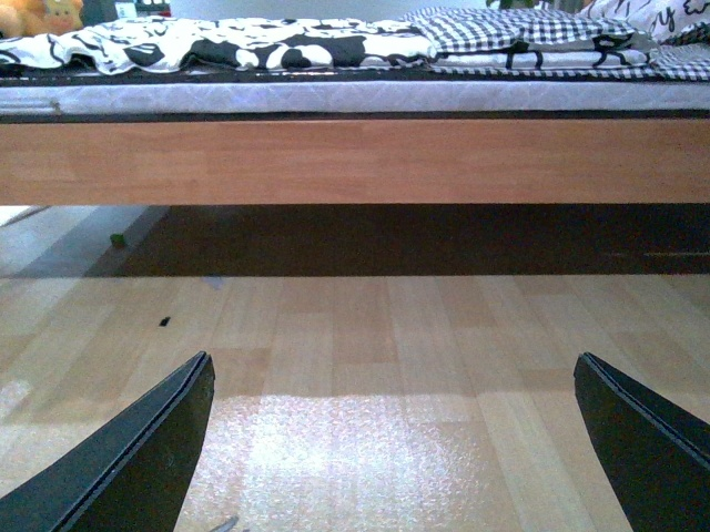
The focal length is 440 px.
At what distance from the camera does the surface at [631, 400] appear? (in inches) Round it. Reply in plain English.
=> In camera coordinates, the surface at [631, 400] has a depth of 3 inches.
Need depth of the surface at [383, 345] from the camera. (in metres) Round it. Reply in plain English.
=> The camera is separated from the surface at [383, 345] by 0.95 metres.
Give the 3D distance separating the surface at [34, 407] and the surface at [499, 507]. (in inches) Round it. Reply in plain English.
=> As the crow flies, the surface at [34, 407] to the surface at [499, 507] is 32 inches.
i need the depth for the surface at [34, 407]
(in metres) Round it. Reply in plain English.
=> The surface at [34, 407] has a depth from the camera of 0.80 metres.
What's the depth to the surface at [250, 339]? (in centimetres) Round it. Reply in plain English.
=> Seen from the camera, the surface at [250, 339] lies at a depth of 96 centimetres.
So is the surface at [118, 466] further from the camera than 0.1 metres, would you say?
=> No
